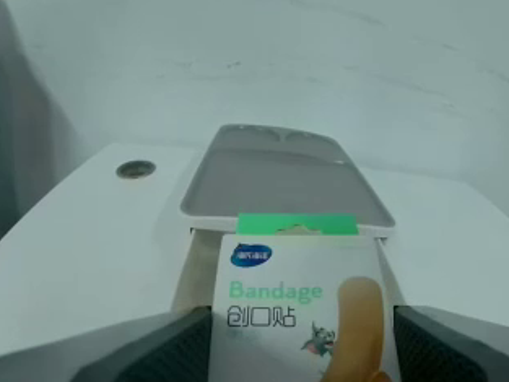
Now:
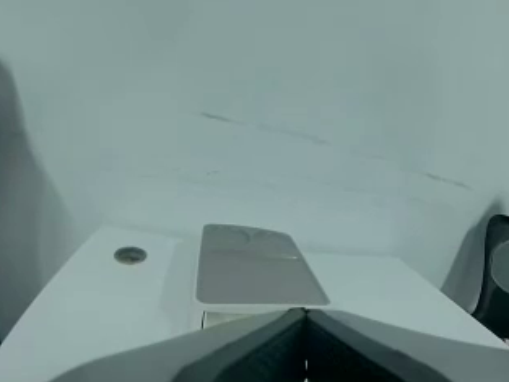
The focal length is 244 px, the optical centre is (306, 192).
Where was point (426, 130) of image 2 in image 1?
[508, 20]
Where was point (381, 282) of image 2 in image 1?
[448, 206]
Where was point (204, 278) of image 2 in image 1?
[199, 187]
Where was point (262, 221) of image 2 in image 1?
[300, 126]
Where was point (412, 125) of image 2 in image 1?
[490, 11]
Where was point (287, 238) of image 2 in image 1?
[330, 141]
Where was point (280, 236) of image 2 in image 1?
[322, 139]
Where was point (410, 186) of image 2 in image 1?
[487, 90]
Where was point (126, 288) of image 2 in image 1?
[126, 206]
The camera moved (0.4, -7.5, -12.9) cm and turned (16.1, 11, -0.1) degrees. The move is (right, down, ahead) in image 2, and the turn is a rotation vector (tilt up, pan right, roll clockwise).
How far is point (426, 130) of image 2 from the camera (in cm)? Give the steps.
In image 1: (508, 20)
Lens distortion: too large to triangulate
Estimated depth ≈ 74.6 cm
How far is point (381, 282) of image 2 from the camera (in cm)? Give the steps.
In image 1: (448, 206)
Lens distortion: too large to triangulate
Estimated depth ≈ 63.4 cm
